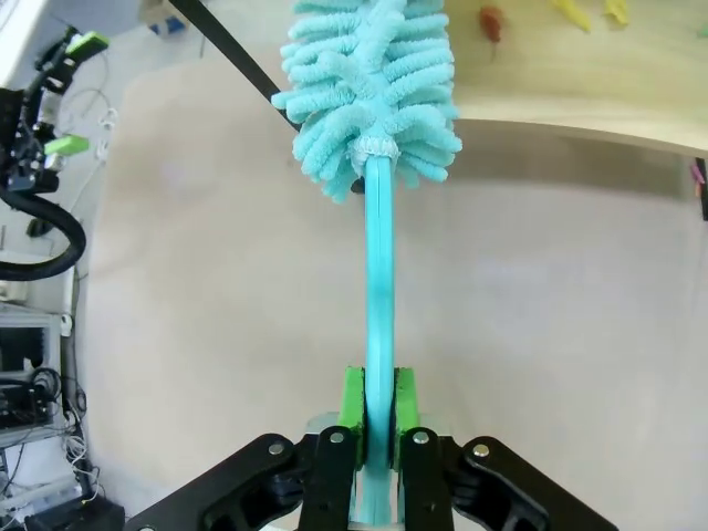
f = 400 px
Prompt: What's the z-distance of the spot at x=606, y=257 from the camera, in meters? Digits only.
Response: 0.344

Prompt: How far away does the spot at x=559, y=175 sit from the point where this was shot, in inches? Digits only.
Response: 14.3

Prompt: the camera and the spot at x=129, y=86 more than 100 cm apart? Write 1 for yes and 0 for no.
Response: 0

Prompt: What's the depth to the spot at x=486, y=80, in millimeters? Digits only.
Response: 228

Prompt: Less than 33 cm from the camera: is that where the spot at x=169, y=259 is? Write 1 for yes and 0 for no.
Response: 0

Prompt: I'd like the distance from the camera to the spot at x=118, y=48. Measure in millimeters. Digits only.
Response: 1758

